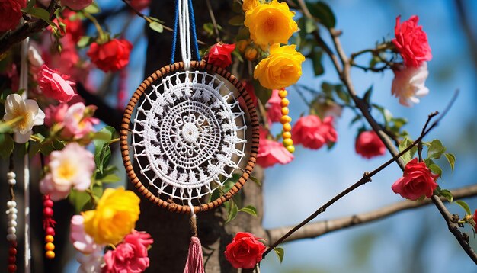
Question: If I'm looking through this camera, how far away is the wooden hoop frame? No need to be exact.
Answer: 4 feet.

Question: Tell me the distance between the camera and the pink blossom at (68, 171). No need to be exact.
Answer: 3 feet.

Question: What's the z-distance of the yellow rose at (113, 216) from the camera? No need to be exact.
Answer: 3 feet.

Question: Work out how far the red rose at (411, 42) is from the camera's viewpoint. No need to be exact.
Answer: 4 feet.

Question: Which is the more distant of the point at (75, 160) and the point at (324, 109)?
Answer: The point at (324, 109).

